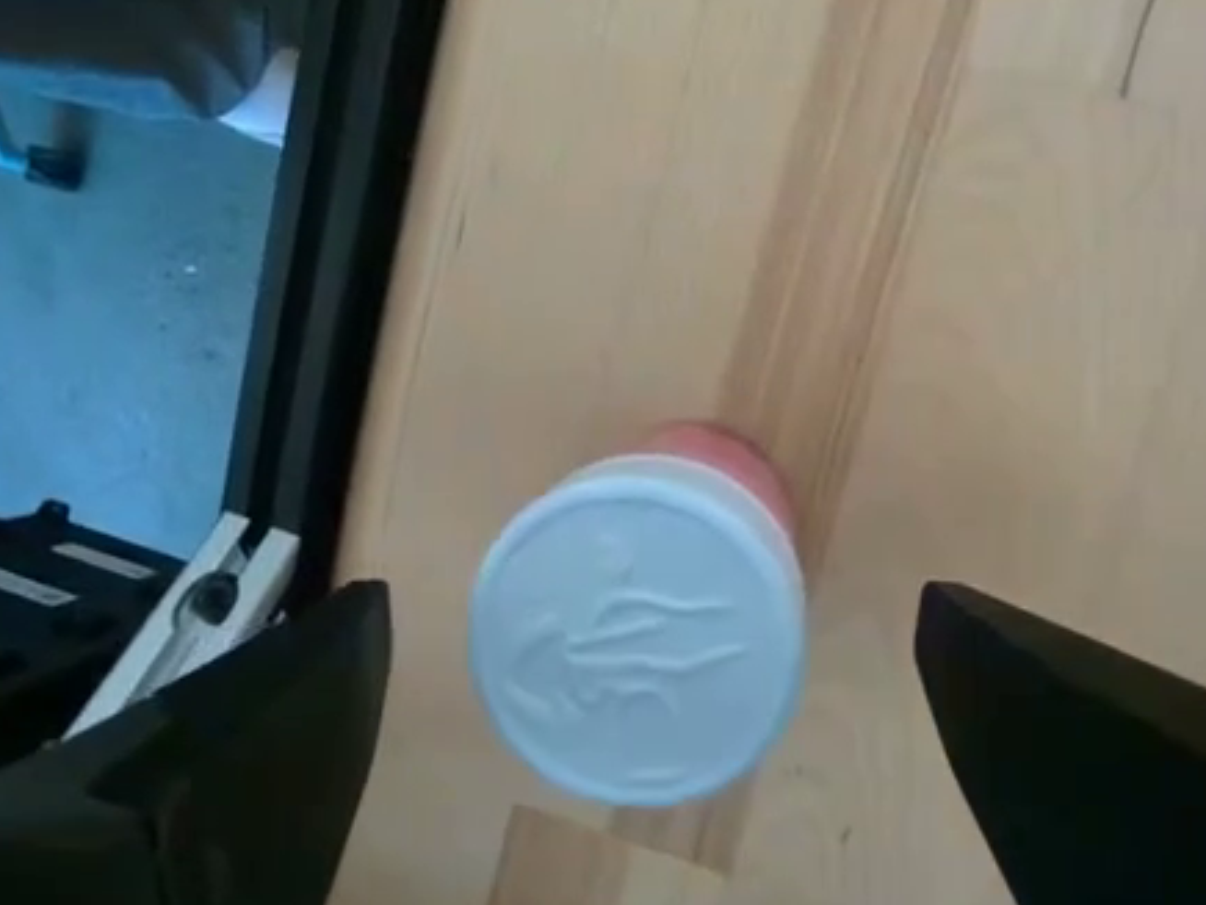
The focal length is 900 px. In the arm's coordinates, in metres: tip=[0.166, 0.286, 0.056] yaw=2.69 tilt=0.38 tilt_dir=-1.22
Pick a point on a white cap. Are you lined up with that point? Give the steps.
White cap: pixel (640, 582)
Spot straight below the gripper: (672, 612)
Error right in the image ≈ -0.002 m
Error up in the image ≈ 0.006 m
Image right, in the arm's axes = (cos(yaw), sin(yaw)) = (cos(2.69), sin(2.69)) = (-0.900, 0.436)
Image up, in the arm's axes = (-sin(yaw), cos(yaw)) = (-0.436, -0.900)
Move = error right · image right + error up · image up = -0.002 · (-0.900, 0.436) + 0.006 · (-0.436, -0.900) = (-0.001, -0.006) m
Target = tip + move = (0.166, 0.286) + (-0.001, -0.006) = (0.165, 0.280) m
Length of the move = √((-0.001)² + (-0.006)²) = 0.006 m
Lined up (within 0.02 m)? 0.006 < 0.02, so yes
